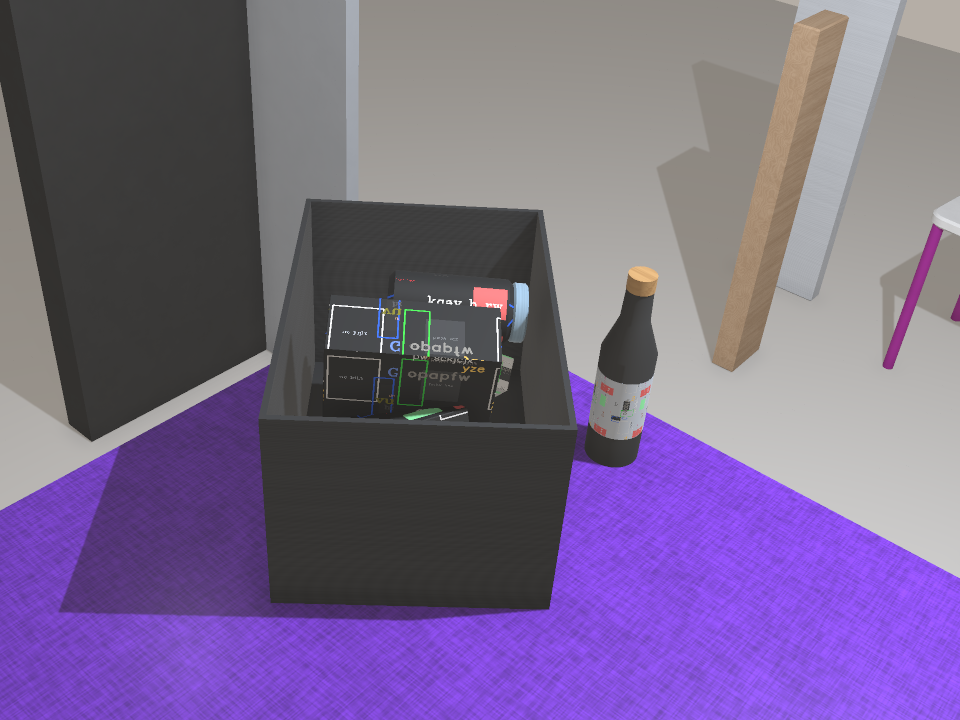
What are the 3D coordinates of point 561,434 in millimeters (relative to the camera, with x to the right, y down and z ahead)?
(67, 61, 885)

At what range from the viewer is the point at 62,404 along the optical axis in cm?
251.7

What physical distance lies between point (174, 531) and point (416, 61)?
3663mm

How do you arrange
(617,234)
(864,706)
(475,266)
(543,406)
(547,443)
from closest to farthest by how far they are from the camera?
1. (547,443)
2. (864,706)
3. (543,406)
4. (475,266)
5. (617,234)

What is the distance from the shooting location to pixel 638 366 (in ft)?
3.617

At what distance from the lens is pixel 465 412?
1.009m

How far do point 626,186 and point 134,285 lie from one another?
1868 mm

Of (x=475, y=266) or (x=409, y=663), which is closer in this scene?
(x=409, y=663)

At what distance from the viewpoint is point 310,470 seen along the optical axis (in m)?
0.901

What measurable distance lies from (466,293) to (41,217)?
135.1cm

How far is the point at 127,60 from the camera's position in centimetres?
206.4

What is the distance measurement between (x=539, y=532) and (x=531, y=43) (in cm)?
406.8

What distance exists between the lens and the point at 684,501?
1146 millimetres

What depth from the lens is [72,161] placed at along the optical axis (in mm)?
2065

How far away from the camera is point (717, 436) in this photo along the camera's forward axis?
2.589 meters

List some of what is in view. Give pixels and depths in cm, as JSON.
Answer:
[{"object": "bottle", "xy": [624, 376], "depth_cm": 111.0}]

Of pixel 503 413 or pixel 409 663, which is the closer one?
pixel 409 663

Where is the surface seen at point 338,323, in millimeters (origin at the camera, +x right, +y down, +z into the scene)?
(-128, -33, 975)
